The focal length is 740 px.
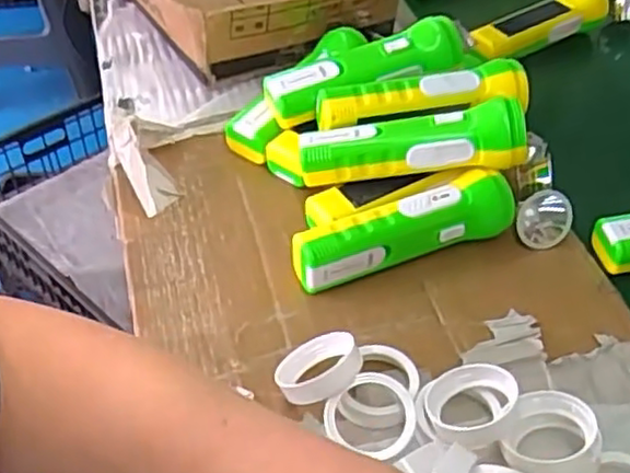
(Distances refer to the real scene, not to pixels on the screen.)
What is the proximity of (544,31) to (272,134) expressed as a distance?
285 mm

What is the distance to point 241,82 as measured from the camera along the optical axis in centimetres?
66.5

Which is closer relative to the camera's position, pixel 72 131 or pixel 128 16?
pixel 128 16

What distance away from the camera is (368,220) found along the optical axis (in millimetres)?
502

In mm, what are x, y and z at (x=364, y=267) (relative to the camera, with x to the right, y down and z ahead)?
(34, 21, 499)

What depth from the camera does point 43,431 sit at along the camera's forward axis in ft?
0.971

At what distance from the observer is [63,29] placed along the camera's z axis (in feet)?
5.177

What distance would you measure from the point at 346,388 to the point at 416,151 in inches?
7.02

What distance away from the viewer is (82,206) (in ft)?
4.643

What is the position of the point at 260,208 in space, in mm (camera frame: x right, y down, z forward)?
(-41, -21, 573)

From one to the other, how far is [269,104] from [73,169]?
37.88 inches

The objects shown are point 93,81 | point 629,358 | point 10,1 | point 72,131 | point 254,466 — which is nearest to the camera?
point 254,466

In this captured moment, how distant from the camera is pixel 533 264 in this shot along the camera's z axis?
52.9cm

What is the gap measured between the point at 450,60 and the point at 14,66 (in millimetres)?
1377

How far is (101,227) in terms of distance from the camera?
1.436m

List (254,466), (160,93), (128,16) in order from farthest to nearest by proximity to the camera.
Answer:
(128,16), (160,93), (254,466)

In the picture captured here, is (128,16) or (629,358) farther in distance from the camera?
(128,16)

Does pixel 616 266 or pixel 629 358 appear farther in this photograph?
pixel 616 266

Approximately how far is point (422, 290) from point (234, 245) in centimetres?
13.9

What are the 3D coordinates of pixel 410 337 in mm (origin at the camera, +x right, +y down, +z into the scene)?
(64, 68, 487)

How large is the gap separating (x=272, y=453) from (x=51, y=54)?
4.982 ft

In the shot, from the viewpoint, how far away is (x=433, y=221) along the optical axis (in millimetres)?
505

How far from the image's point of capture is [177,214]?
0.554m
